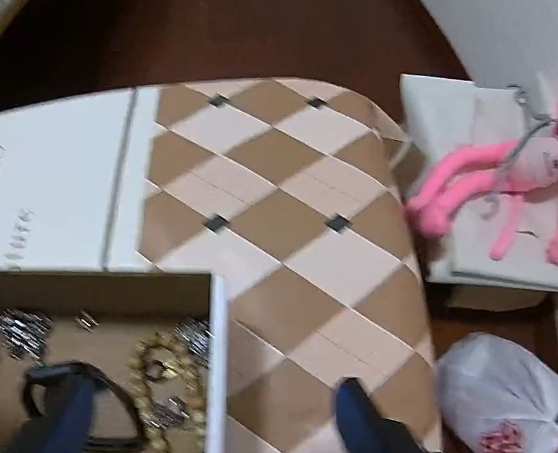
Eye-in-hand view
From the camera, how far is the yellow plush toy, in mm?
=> This photo doesn't show any yellow plush toy.
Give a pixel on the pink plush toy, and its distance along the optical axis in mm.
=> (529, 170), 587 mm
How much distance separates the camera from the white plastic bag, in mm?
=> 494 mm.
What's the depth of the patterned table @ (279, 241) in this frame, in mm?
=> 264 mm.
